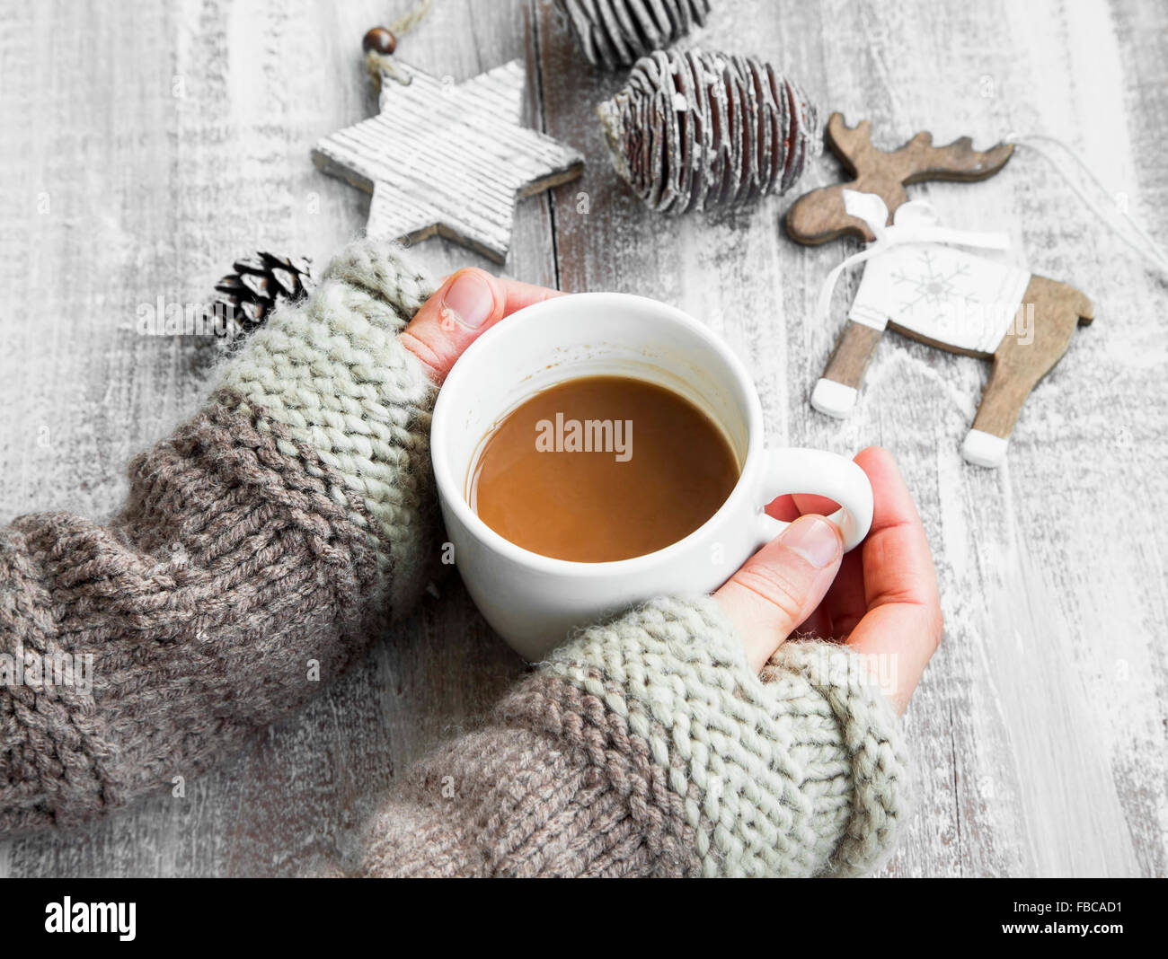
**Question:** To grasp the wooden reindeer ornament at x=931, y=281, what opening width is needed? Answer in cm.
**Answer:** 10.2

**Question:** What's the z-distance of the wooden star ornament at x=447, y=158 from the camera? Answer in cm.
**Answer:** 51.9

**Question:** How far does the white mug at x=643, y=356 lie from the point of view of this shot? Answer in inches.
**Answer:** 17.3

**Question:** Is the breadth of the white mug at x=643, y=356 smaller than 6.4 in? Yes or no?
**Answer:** Yes.

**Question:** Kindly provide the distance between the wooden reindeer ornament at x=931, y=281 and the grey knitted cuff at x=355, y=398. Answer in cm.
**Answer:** 20.2

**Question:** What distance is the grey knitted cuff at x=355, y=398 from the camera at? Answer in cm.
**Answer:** 42.1

